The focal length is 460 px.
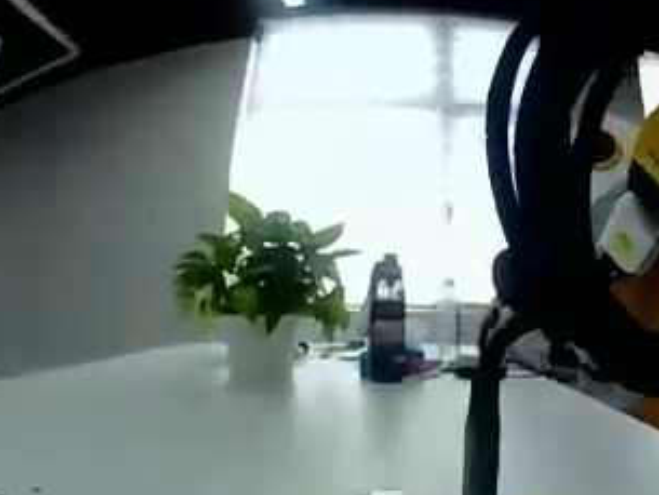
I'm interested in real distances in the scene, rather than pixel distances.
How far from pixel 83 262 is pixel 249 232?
2.14 metres

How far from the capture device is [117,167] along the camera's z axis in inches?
101.56

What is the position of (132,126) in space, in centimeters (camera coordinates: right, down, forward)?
(-123.7, -78.5, 260.8)

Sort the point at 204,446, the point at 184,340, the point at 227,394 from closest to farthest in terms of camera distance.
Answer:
the point at 204,446, the point at 227,394, the point at 184,340

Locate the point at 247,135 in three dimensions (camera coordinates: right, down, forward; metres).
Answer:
(-0.486, -0.652, 2.572)

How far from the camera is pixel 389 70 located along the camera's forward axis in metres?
2.54

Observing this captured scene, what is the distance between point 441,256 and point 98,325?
2.02 m

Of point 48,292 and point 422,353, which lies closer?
point 422,353

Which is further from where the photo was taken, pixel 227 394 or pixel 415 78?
pixel 415 78

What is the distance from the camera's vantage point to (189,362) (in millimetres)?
1145

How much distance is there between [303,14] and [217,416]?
2.62m

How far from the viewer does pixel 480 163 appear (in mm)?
2442

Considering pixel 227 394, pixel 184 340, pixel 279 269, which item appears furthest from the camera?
pixel 184 340

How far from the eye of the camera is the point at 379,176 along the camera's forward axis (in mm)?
2469

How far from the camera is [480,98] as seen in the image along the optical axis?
97.19 inches

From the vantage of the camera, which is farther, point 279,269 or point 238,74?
point 238,74

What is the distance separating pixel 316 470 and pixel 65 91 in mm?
3315

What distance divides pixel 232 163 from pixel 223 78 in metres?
0.56

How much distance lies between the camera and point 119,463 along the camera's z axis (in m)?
0.36

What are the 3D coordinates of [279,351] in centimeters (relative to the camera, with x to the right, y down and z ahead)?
(-9.5, 18.9, 83.8)

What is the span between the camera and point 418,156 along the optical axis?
2.47 meters

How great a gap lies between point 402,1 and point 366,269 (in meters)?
1.69

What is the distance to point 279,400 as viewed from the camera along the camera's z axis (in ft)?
2.17
